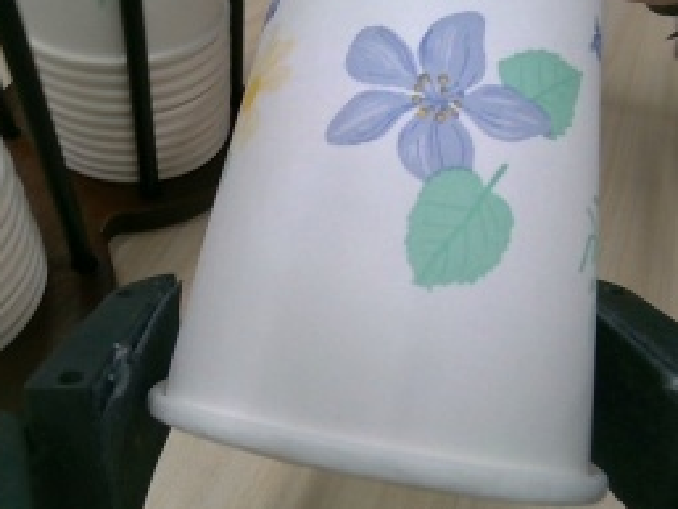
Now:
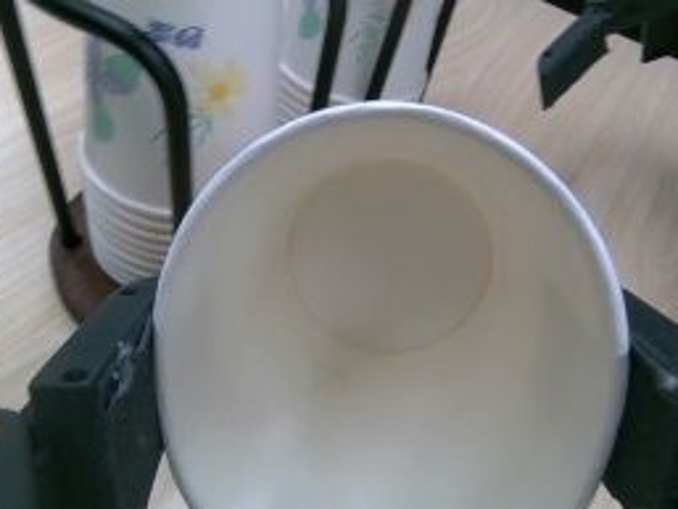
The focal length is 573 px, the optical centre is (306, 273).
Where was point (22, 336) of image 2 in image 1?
out of view
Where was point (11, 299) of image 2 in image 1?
out of view
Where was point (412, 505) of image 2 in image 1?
out of view
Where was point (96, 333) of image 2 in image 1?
on the gripper
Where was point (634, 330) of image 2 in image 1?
on the gripper
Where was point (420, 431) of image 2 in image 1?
out of view
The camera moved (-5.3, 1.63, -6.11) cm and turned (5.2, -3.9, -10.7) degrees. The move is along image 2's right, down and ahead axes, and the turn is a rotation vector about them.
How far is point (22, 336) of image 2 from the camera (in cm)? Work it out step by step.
In image 1: out of view, so can't triangulate
Depth ≈ 21.1 cm
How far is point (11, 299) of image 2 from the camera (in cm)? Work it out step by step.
In image 1: out of view, so can't triangulate
Depth ≈ 22.0 cm
